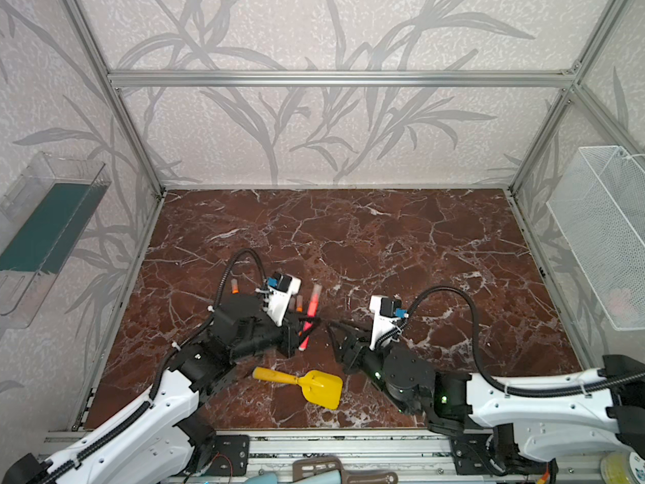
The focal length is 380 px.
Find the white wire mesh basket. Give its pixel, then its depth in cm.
(642, 256), 64.6 cm
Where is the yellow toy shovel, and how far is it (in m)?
(321, 388), 0.824 m
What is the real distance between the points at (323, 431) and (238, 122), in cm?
82.6
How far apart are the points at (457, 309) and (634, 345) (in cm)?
36.4
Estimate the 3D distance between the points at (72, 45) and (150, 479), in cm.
89.5
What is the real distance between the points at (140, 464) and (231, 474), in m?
0.23
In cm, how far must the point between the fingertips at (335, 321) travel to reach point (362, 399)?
22.9
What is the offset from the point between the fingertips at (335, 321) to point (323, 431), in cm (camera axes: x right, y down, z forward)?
-2.1, 24.6, 5.9
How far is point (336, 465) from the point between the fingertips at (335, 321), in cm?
27.8
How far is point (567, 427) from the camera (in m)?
0.56
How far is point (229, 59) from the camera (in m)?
0.94
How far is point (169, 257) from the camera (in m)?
1.07
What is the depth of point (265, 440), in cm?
78.2
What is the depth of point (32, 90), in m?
0.75
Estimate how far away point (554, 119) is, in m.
1.05
